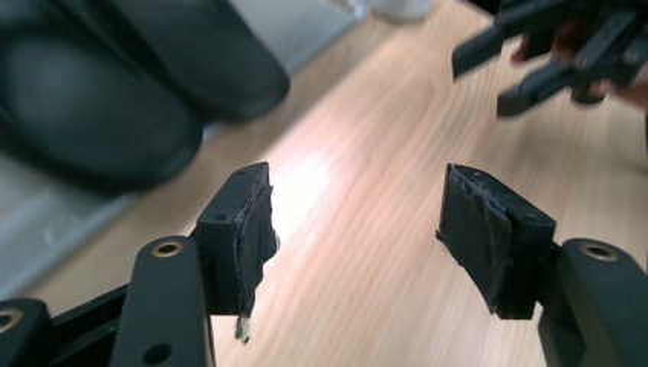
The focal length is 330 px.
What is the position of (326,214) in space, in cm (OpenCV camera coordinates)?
(0.2, 2.3, 25.1)

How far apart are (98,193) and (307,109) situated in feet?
0.572

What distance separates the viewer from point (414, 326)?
223mm

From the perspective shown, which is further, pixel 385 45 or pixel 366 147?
pixel 385 45

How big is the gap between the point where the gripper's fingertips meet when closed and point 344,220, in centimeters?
14.3

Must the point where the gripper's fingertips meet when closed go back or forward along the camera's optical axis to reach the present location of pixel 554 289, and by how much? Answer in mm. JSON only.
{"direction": "back", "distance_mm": 44}

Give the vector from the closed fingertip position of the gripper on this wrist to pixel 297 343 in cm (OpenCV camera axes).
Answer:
(-2.6, 9.6, 9.1)

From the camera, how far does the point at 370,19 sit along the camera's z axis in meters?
0.396

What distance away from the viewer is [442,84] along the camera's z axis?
0.361 metres

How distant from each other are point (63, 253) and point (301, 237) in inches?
5.72

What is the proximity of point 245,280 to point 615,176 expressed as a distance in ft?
1.384

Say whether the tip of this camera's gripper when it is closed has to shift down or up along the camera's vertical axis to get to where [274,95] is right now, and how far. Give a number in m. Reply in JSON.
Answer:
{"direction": "up", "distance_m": 0.070}

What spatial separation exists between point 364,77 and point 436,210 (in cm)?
15.5

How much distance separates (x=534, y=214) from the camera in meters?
0.073

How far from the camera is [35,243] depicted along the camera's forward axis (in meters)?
0.194

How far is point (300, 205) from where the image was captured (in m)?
0.250

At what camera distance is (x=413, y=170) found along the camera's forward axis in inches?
11.46

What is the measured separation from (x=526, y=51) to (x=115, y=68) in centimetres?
30.1

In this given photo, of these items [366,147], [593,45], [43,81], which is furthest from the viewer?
[366,147]

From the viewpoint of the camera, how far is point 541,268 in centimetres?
7.1

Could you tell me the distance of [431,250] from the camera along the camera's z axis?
0.836 ft

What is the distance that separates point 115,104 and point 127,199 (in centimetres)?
6.3

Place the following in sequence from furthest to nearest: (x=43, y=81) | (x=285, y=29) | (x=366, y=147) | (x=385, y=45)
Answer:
1. (x=385, y=45)
2. (x=285, y=29)
3. (x=366, y=147)
4. (x=43, y=81)

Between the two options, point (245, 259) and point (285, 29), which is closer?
point (245, 259)

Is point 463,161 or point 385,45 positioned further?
point 385,45

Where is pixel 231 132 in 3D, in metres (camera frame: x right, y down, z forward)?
(-0.076, -0.042, 0.271)

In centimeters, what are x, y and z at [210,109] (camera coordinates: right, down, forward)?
(-8.2, -5.3, 23.7)
